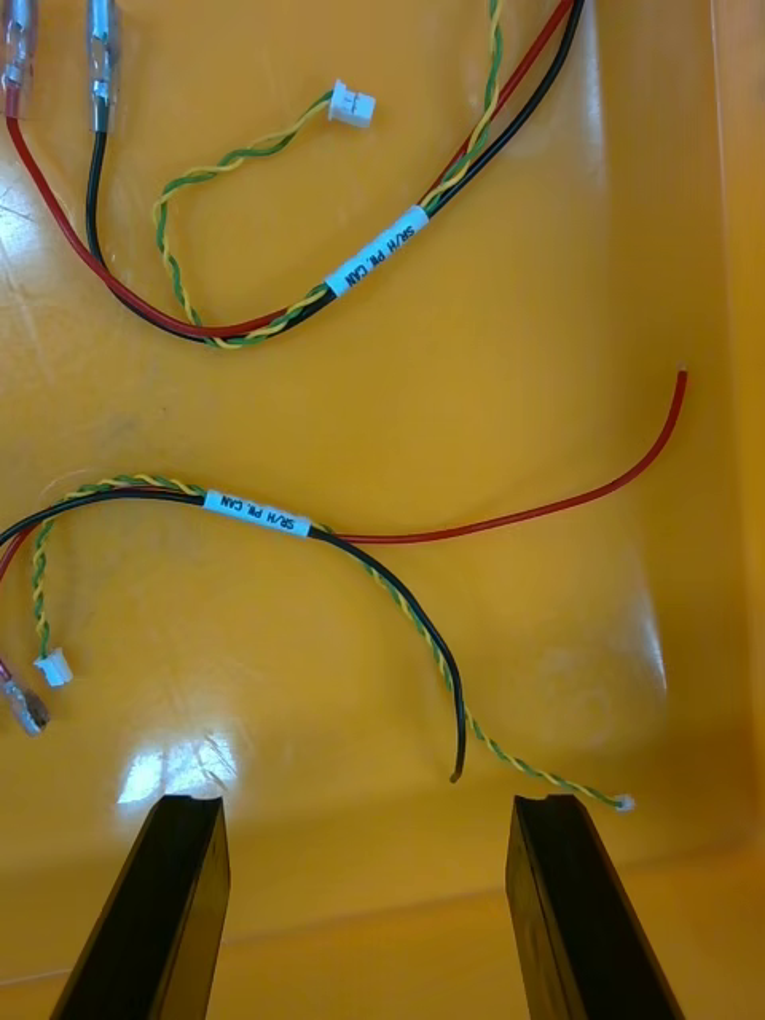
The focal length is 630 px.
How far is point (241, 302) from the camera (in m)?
0.133
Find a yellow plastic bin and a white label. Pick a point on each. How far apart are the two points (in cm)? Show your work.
Yellow plastic bin: pixel (557, 316), depth ≈ 13.6 cm
White label: pixel (389, 243), depth ≈ 12.5 cm
Gap in the image plane ≈ 3.8 cm
Depth gap = 13.6 − 12.5 = 1.1 cm
Distance = √(gap in the image plane² + depth gap²) = √(3.8² + 1.1²) = 4.0 cm
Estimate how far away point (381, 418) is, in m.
0.142
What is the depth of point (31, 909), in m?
0.185
